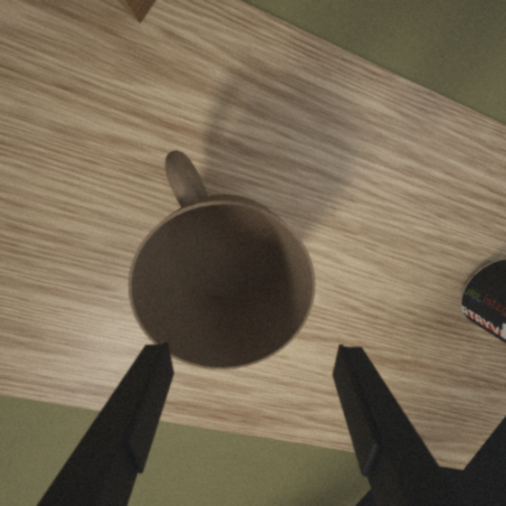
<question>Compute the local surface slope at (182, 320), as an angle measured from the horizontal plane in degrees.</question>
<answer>87</answer>
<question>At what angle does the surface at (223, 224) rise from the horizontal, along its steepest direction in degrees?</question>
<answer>0</answer>
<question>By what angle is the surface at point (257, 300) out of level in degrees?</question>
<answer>82</answer>
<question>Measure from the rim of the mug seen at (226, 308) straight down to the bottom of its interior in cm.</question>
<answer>7.4</answer>
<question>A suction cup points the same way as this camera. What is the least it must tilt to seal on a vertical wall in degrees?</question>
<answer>71</answer>
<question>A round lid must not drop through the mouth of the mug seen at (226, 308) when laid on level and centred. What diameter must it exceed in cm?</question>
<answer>9.1</answer>
